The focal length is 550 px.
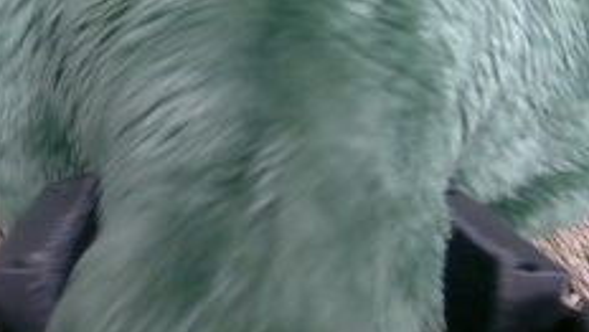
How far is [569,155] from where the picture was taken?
11.3cm

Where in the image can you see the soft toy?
(293, 127)

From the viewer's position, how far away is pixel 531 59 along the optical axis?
0.10 meters

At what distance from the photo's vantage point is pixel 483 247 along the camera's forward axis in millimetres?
82

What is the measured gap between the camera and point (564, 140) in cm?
11.1

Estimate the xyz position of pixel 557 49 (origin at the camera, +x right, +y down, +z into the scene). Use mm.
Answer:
(45, -20, 105)

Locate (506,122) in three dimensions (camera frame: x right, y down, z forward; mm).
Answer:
(35, -7, 102)

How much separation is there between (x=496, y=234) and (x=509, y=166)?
0.02m

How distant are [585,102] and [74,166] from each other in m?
0.09

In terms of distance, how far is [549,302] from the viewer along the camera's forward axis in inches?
3.09

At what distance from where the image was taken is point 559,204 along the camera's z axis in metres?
0.12

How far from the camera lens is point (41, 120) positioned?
8.9 centimetres

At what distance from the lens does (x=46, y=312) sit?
0.226ft
